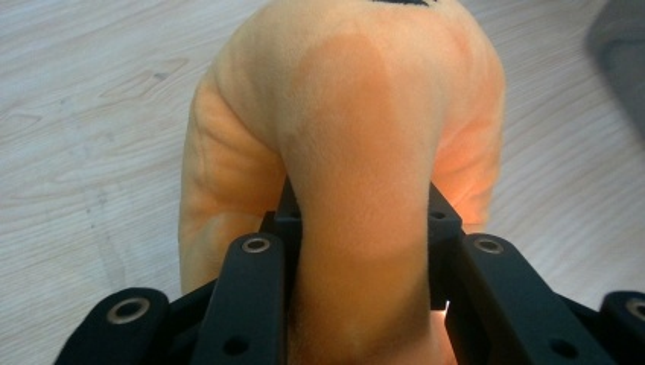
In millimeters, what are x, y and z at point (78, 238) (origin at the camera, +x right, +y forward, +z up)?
(-132, 178, -31)

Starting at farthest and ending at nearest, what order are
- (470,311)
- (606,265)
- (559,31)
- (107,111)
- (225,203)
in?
1. (559,31)
2. (107,111)
3. (606,265)
4. (225,203)
5. (470,311)

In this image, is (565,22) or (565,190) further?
(565,22)

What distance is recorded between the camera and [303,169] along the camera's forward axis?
80 mm

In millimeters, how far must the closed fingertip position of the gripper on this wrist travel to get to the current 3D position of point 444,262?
39

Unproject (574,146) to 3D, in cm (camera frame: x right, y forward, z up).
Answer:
(15.2, 19.5, 2.1)

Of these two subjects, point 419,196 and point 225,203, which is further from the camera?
point 225,203

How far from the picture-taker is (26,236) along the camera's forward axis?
0.586ft

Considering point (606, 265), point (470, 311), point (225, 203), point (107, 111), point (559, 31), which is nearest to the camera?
point (470, 311)

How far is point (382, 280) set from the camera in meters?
0.071

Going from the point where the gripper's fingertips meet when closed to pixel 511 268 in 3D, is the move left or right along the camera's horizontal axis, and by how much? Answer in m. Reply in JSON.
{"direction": "right", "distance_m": 0.029}

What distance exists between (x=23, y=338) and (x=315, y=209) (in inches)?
6.95

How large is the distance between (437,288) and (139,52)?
25.1 centimetres

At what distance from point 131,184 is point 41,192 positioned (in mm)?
52

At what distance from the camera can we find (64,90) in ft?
0.727

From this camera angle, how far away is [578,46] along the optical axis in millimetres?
228

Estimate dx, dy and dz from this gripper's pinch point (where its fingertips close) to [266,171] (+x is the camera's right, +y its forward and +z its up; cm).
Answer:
(-2.9, 0.2, 1.0)

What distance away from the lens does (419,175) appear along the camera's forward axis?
75mm

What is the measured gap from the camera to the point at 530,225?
176 millimetres

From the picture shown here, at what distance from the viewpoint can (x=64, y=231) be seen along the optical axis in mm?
179

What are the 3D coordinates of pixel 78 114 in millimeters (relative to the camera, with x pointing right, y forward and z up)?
(-158, 213, 44)

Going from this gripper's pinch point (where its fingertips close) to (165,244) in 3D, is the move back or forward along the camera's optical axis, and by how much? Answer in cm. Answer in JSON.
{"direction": "forward", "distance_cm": 6.3}

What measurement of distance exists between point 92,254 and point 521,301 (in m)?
0.196

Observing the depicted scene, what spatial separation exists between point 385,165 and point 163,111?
0.186 m

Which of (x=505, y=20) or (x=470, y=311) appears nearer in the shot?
(x=470, y=311)

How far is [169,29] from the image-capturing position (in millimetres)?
244

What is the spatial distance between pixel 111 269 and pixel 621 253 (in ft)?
0.870
